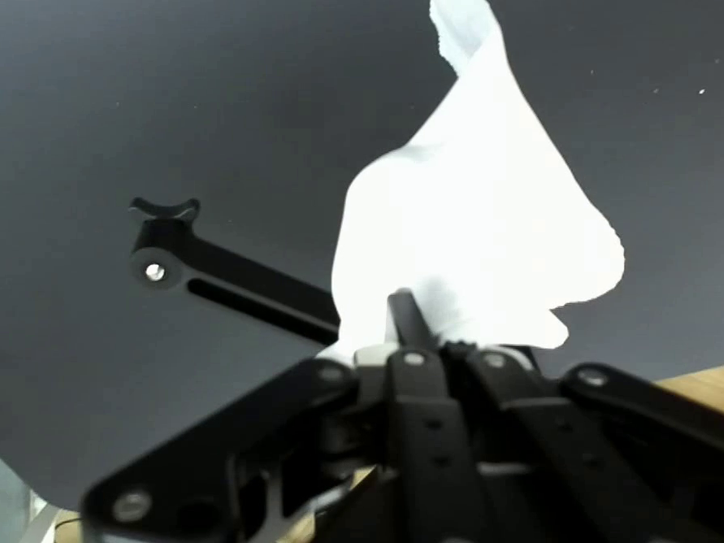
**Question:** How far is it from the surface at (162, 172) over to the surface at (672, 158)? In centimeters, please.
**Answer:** 43.1 centimeters

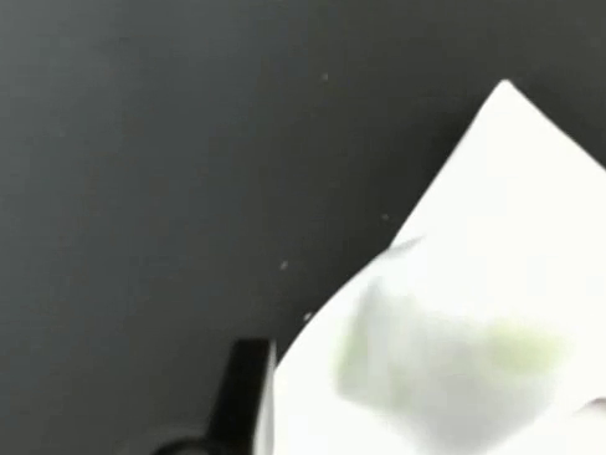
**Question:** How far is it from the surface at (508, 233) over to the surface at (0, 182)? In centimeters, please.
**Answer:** 10.5 centimeters

